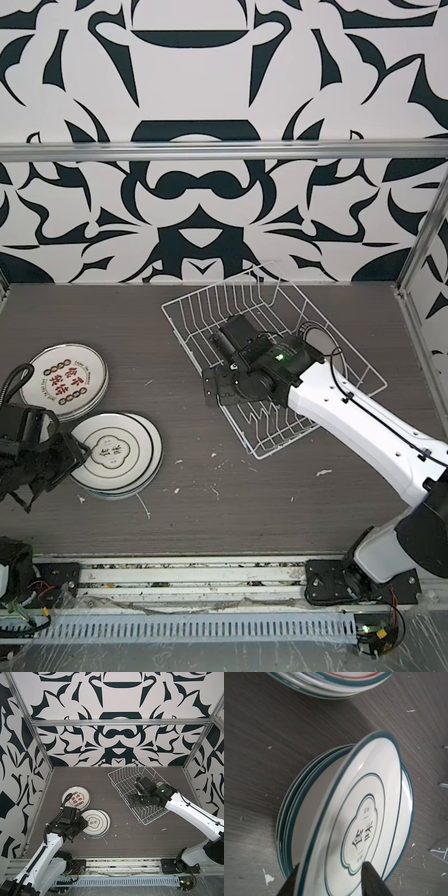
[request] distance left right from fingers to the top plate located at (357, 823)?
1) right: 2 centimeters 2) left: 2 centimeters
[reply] 1
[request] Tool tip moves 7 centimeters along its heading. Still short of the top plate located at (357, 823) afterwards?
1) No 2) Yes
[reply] 1
